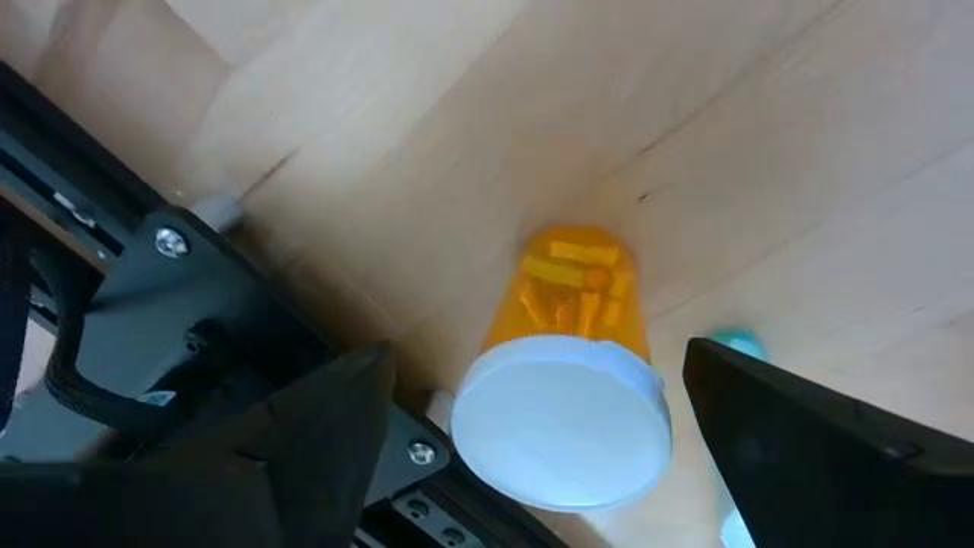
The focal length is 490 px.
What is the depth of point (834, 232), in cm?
13.3
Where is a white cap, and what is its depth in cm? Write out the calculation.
Pixel: (559, 420)
Edges: (451, 423), (670, 423)
Apparent size = 670 - 451 = 219 px
Real size: about 4.6 cm
Distance = focal length * real size / apparent size = 490 * 4.6 / 219 = 10.3 cm
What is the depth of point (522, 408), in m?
0.103
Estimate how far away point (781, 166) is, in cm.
12.8
